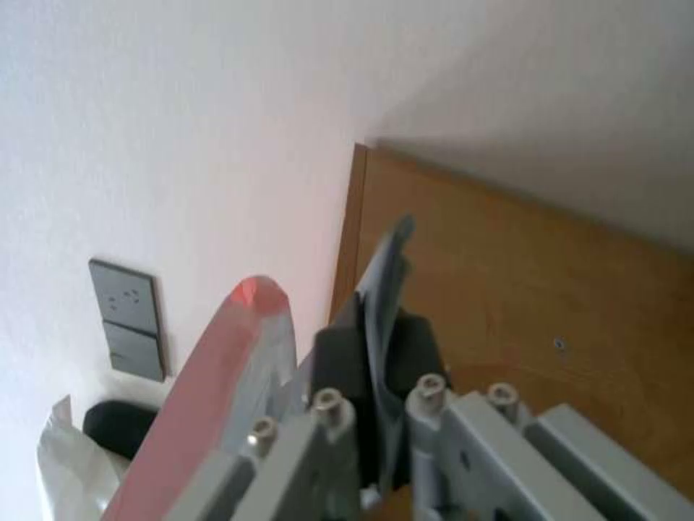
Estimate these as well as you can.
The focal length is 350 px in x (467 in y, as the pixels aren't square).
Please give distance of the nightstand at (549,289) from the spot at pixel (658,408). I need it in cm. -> Best guess: 8.6 centimeters.
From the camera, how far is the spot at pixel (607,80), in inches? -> The depth is 11.6 inches.
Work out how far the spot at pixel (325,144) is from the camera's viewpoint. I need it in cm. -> Maybe 35.4 centimeters.
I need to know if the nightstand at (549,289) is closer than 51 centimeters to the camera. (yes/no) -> Yes
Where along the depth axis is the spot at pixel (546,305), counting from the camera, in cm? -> Looks like 26.4 centimeters.
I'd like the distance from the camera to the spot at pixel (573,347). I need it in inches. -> Roughly 9.6 inches from the viewpoint.
